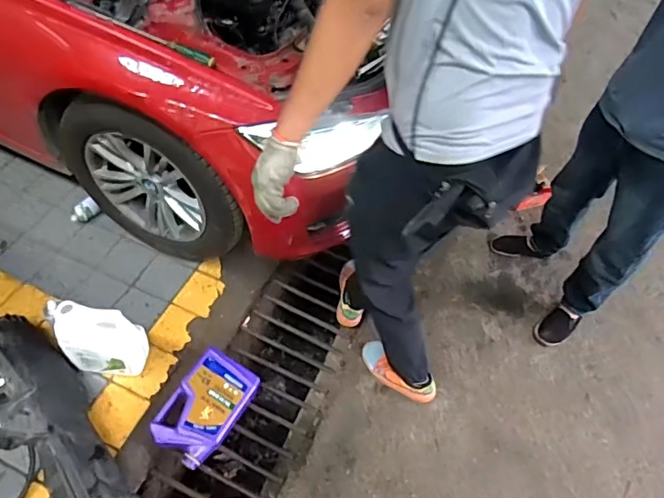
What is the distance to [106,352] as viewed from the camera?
144.5cm

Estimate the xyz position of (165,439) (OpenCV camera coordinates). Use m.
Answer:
(-0.469, 0.536, 1.396)

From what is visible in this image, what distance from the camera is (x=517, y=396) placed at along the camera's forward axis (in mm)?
1675

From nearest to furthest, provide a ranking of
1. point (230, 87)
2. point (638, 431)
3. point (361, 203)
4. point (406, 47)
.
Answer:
point (406, 47) < point (361, 203) < point (230, 87) < point (638, 431)

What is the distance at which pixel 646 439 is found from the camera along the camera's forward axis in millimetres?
1592

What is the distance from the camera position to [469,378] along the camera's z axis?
171.0 cm

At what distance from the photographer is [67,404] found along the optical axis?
1.308 m

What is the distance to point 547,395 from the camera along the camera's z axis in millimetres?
1668

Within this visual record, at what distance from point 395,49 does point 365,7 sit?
14.1 cm

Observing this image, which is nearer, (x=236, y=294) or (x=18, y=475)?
(x=18, y=475)

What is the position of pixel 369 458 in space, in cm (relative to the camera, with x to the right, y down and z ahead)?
(11.2, 63.1, 149.5)

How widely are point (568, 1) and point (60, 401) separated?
1.437 metres

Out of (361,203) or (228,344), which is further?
(228,344)

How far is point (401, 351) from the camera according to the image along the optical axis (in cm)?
146.1

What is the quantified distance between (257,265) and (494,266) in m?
0.957

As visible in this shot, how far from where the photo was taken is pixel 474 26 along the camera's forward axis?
76.8cm

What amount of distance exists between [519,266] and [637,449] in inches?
29.90

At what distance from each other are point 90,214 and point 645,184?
181.9 centimetres

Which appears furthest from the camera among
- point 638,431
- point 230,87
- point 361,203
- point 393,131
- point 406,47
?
point 638,431

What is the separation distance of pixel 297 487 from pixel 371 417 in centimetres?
30.8

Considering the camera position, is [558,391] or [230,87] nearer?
[230,87]

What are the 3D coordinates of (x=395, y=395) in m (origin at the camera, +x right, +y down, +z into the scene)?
(0.207, 0.479, 1.621)

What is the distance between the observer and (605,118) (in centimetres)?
143.5
